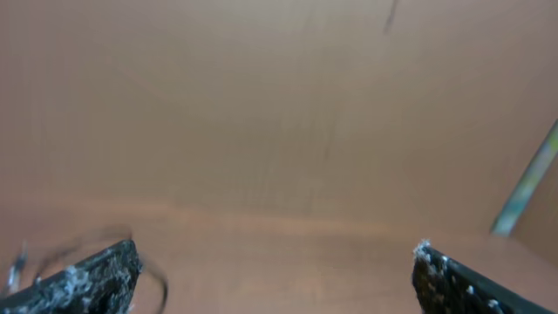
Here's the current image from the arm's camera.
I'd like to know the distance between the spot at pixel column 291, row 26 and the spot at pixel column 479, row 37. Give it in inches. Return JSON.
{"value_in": 19.0}

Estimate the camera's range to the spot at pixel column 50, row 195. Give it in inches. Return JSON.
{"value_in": 23.3}

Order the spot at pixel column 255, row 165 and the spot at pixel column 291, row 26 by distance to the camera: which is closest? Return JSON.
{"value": "spot at pixel column 291, row 26"}

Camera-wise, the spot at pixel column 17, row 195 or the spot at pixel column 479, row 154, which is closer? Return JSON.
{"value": "spot at pixel column 17, row 195"}

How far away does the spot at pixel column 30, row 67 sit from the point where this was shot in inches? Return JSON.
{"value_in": 21.4}

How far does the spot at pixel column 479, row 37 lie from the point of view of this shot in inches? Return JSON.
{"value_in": 27.6}

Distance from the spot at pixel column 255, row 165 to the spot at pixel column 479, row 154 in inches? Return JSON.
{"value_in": 26.8}

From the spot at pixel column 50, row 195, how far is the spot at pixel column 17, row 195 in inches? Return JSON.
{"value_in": 2.0}

